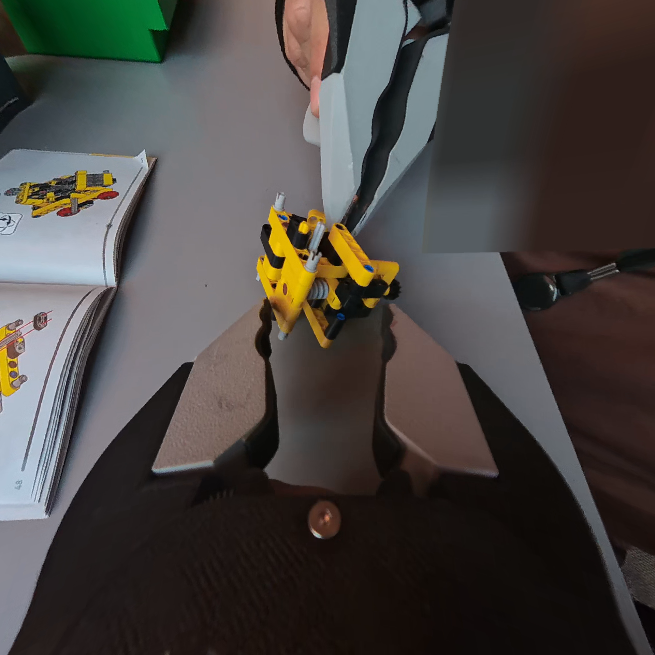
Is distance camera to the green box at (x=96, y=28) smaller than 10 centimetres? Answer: no
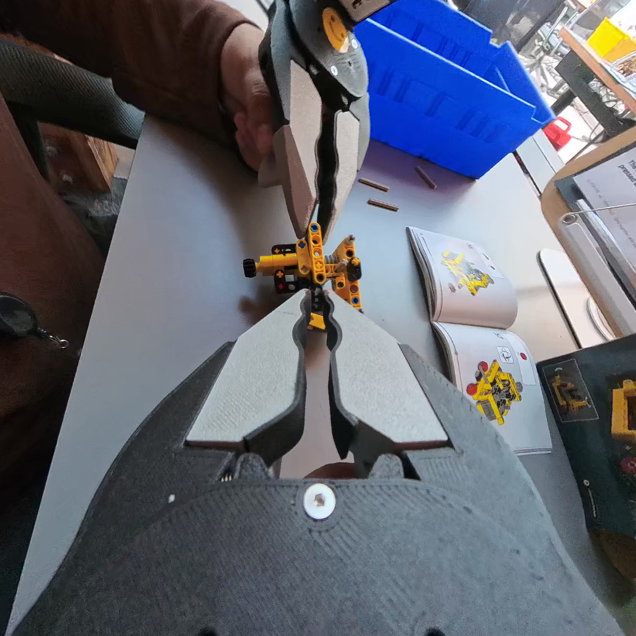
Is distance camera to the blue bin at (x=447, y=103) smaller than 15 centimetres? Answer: no
